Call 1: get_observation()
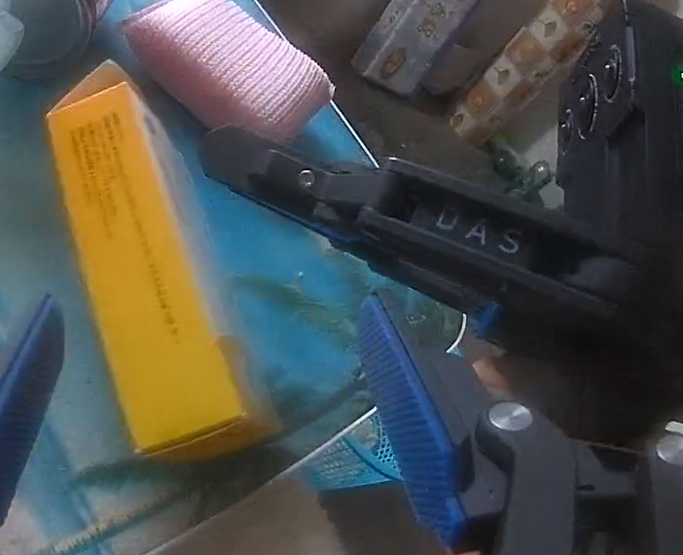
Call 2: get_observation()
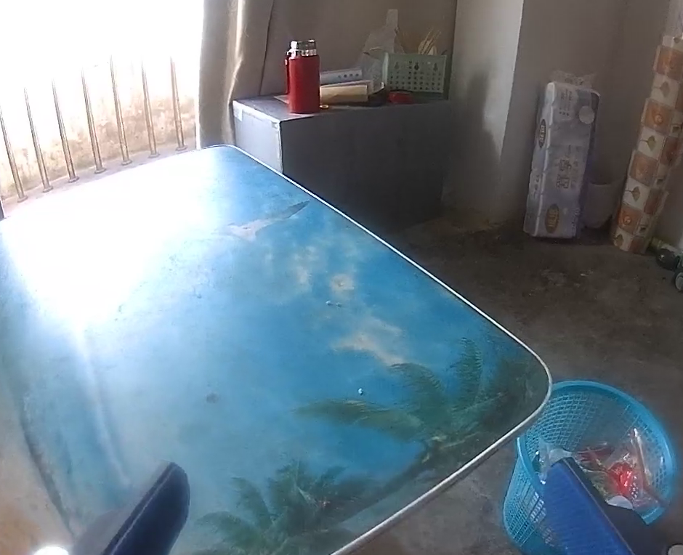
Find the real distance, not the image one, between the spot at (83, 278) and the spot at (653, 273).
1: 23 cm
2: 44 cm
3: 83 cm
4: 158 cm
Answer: 4
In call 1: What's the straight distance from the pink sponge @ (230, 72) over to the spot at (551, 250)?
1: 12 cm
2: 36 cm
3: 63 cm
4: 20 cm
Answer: 4
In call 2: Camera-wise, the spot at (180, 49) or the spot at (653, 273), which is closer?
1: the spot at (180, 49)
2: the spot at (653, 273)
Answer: 2
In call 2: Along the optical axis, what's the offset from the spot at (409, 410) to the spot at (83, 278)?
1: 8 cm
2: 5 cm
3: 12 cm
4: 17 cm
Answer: 3
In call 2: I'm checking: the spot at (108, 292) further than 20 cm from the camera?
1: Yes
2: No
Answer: 1
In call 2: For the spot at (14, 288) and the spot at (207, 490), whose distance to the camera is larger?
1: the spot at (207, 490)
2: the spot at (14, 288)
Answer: 2
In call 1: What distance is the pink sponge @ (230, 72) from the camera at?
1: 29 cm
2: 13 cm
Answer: 1
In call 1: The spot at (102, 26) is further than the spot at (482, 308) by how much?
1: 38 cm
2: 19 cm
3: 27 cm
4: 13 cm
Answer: 4
